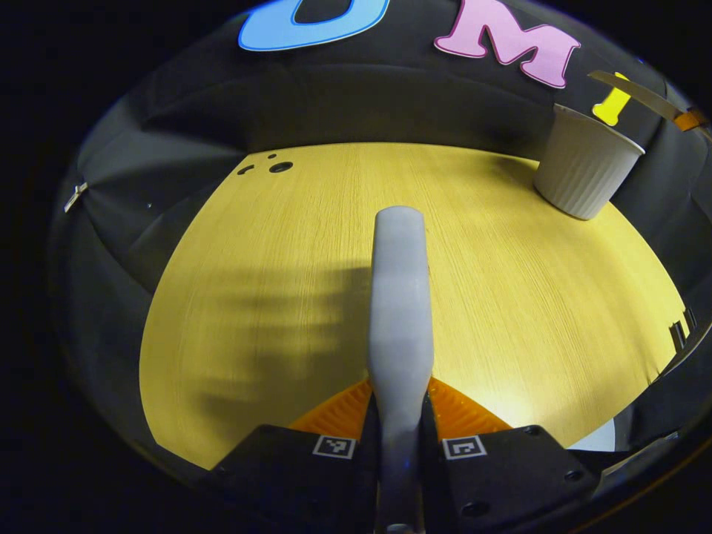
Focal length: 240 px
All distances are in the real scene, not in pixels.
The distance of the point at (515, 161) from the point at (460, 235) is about 45.9 cm.
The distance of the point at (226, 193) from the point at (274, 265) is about 27.5 cm.
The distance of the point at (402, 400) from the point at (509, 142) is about 72.3 cm.
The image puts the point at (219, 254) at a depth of 31.3 cm.
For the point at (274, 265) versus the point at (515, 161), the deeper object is the point at (515, 161).
